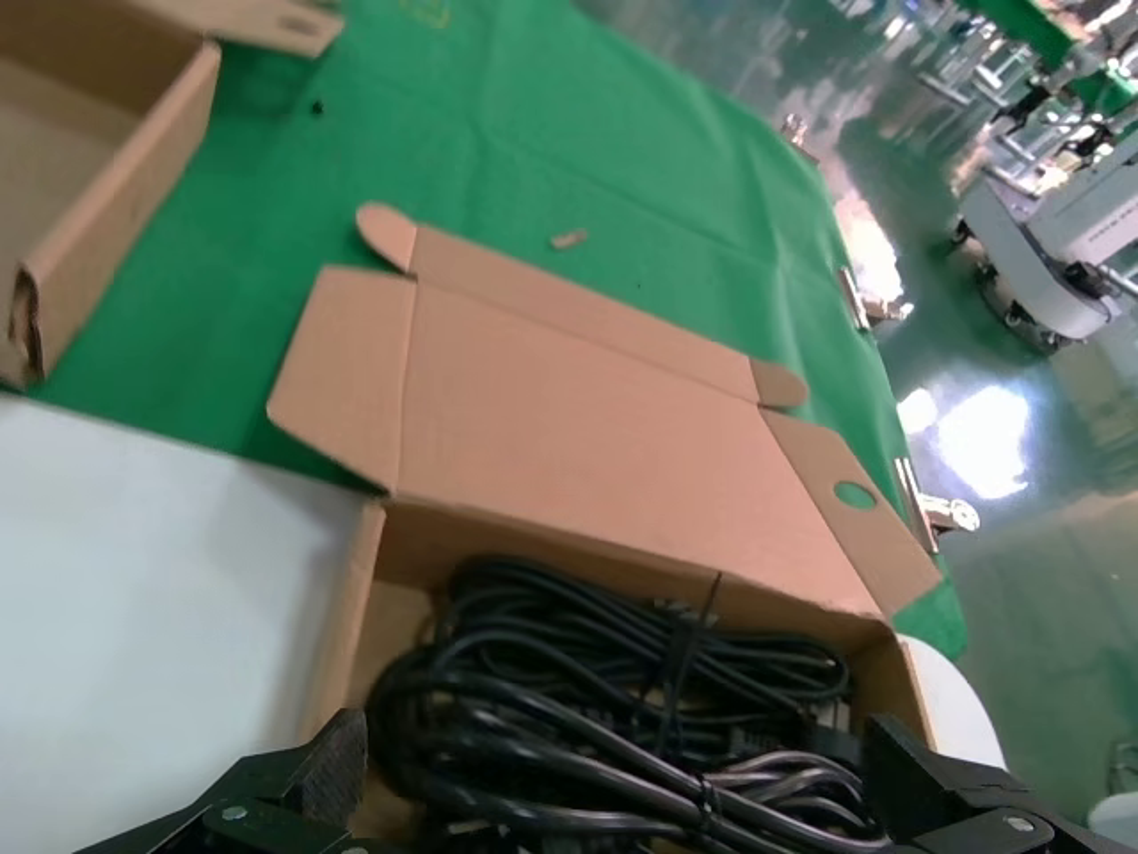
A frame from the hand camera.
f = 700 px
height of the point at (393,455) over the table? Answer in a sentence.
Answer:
Relative to the table, the height of the point at (393,455) is 4.1 cm.
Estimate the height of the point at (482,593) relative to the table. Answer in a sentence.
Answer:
The point at (482,593) is 2.5 cm above the table.
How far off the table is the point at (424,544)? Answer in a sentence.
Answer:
Measured up from the table, the point at (424,544) is at 2.6 cm.
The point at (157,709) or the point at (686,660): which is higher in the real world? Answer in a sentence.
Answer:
Of the point at (157,709) and the point at (686,660), the point at (686,660) is higher.
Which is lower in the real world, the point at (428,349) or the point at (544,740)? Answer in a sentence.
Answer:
Of the point at (428,349) and the point at (544,740), the point at (428,349) is lower.
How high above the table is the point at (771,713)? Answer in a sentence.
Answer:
Relative to the table, the height of the point at (771,713) is 2.2 cm.
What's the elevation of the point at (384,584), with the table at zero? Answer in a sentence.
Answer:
Relative to the table, the height of the point at (384,584) is 0.0 cm.
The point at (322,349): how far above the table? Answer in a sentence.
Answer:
The point at (322,349) is 2.4 cm above the table.
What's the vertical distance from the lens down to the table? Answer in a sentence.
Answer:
The camera is 26.2 cm above the table.
